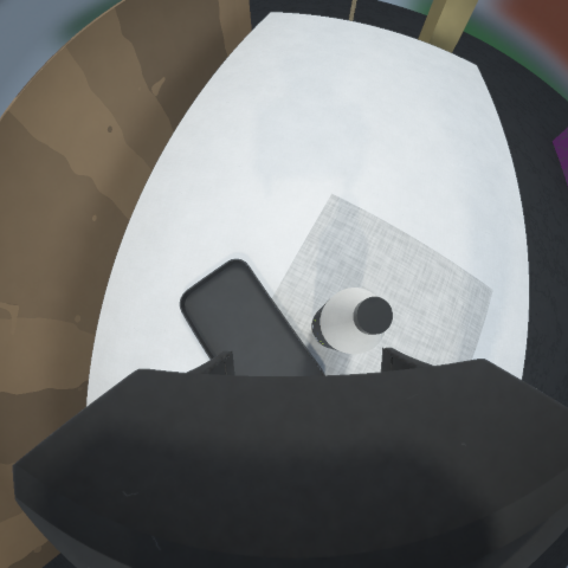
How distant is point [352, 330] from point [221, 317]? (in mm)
241

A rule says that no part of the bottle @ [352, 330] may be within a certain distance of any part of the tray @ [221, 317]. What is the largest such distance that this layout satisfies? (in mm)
18

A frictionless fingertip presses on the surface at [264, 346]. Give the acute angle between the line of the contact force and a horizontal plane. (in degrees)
90

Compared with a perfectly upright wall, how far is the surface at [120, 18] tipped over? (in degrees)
0

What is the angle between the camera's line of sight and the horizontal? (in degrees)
78

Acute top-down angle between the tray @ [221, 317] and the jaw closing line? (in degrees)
56

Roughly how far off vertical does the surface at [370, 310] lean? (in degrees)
90

